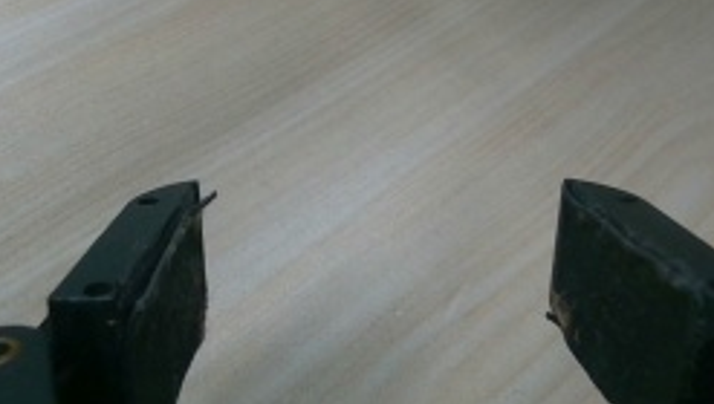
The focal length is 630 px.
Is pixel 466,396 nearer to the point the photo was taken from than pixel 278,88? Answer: yes
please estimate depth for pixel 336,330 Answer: 0.133 m
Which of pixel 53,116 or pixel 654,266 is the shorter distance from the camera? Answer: pixel 654,266
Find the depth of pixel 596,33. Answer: 0.189 m
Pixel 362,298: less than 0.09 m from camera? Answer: no
